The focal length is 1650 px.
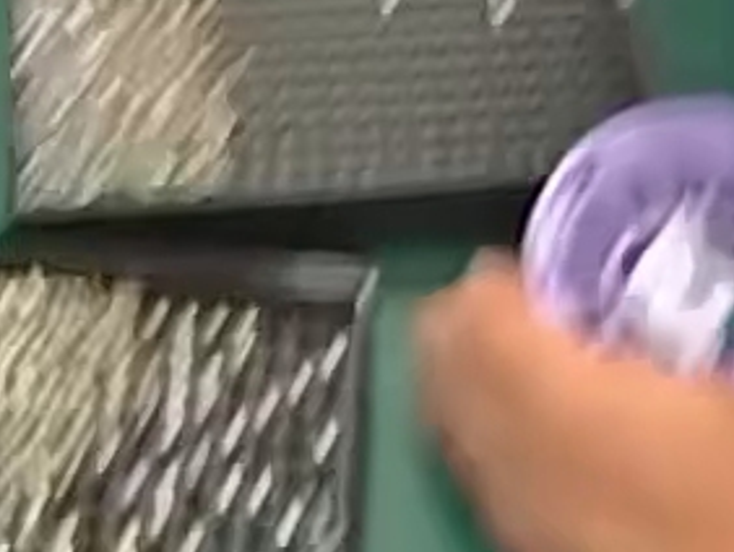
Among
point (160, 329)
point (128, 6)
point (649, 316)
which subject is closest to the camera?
point (649, 316)

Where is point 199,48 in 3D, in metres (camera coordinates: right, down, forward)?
(-0.037, -0.050, 0.364)

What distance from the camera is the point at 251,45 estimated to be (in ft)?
1.202

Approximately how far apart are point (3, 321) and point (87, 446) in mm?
31

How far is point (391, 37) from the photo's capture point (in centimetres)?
37.0

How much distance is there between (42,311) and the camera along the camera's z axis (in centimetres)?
32.6

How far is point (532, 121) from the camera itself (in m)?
0.361

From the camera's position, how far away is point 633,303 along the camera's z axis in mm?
297

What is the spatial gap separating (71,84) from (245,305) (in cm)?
6.3

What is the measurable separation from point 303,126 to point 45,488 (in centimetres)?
9.9

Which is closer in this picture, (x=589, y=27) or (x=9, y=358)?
(x=9, y=358)

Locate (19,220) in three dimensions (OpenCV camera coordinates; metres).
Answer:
(-0.069, -0.011, 0.326)

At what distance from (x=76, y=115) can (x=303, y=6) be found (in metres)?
0.060

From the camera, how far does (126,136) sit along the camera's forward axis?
1.138 feet

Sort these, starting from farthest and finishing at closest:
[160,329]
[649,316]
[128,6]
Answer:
[128,6]
[160,329]
[649,316]

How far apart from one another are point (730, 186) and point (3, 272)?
0.471ft

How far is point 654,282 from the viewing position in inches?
11.83

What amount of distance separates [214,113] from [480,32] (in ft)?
0.204

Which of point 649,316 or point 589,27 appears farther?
point 589,27

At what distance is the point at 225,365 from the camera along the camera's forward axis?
32.6 cm

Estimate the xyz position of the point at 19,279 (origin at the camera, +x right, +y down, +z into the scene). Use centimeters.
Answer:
(-7.0, 0.1, 32.8)

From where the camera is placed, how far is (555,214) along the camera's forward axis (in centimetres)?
29.9
